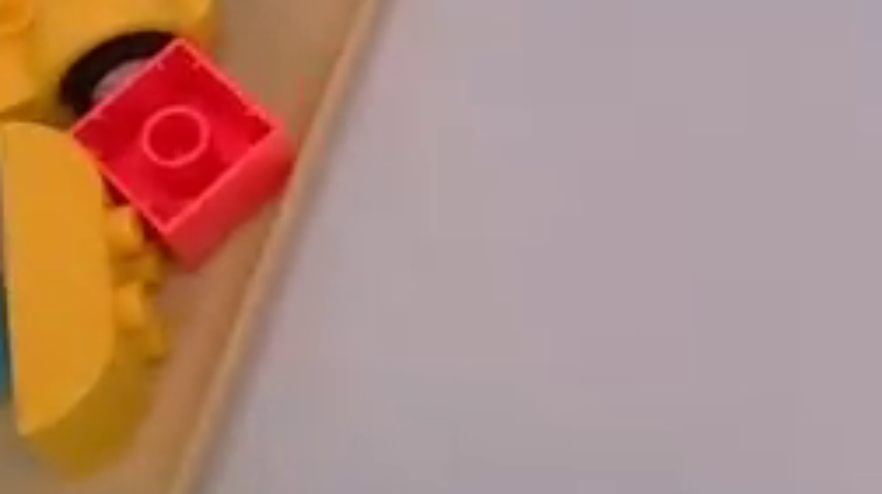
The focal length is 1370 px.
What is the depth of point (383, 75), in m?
0.30
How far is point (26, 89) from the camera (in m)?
0.28
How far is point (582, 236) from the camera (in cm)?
28.8
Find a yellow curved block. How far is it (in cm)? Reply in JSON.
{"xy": [85, 331], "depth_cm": 25.1}
